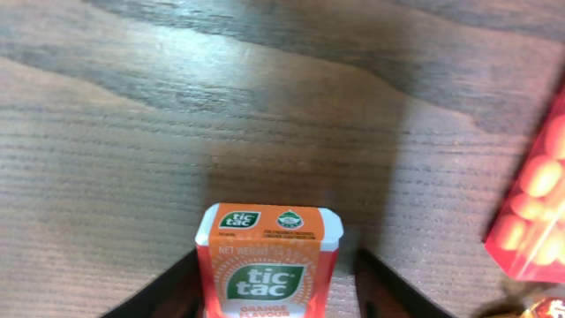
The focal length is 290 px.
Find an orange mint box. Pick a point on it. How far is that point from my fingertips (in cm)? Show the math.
Where the fingertips would meet: pixel (277, 265), depth ≈ 9.6 cm
Orange mint box: pixel (267, 246), depth ≈ 7.4 cm
Ahead = object depth - fingertip depth = 7.4 - 9.6 = -2.2 cm
Right of the fingertips ≈ -0.2 cm
Down from the fingertips ≈ -1.3 cm
Straight-line distance = sqrt(ahead^2 + right^2 + down^2) = sqrt((-2.2)^2 + (-0.2)^2 + (-1.3)^2) = 2.6 cm
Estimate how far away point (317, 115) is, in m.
0.074
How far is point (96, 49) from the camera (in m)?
0.068
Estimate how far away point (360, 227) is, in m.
0.090
